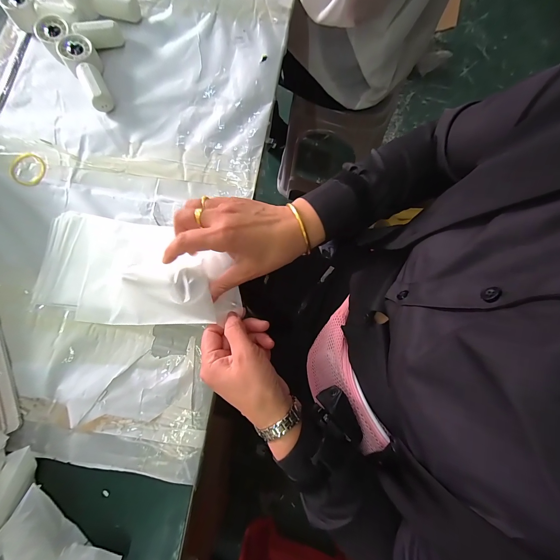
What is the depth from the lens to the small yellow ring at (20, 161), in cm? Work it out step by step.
Opposite edges: (9, 169), (46, 169)
Physical size across the line of sight: about 5.2 cm
Apparent size = 46 - 9 = 37 px
Focal length: about 280 px
Depth = focal length * physical size / apparent size = 280 * 5.2 / 37 = 39.4 cm
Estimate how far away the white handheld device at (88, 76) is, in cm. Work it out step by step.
Opposite edges: (64, 36), (113, 109)
Physical size across the line of sight: about 12.6 cm
Apparent size = sqrt((113 - 64)^2 + (109 - 36)^2) = 88 px
Depth = focal length * physical size / apparent size = 280 * 12.6 / 88 = 40.1 cm
